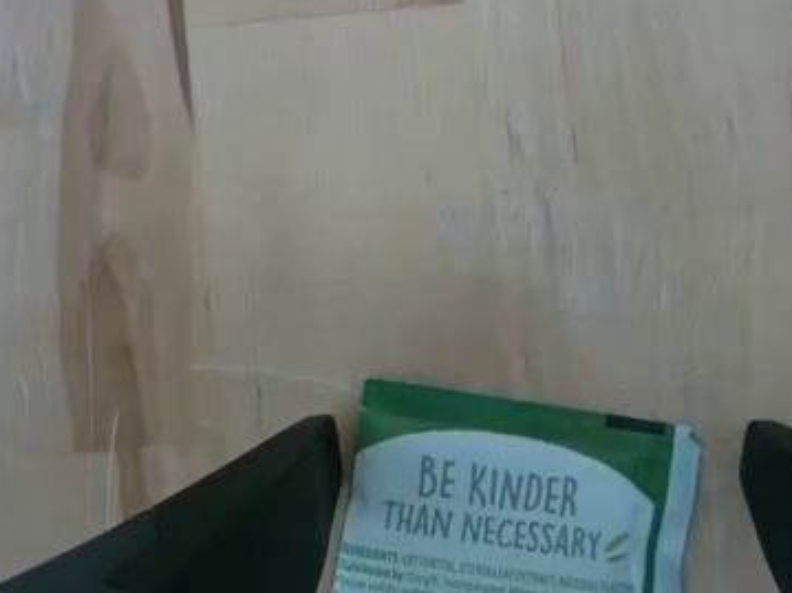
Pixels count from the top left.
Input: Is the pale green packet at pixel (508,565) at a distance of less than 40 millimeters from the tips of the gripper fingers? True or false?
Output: True.
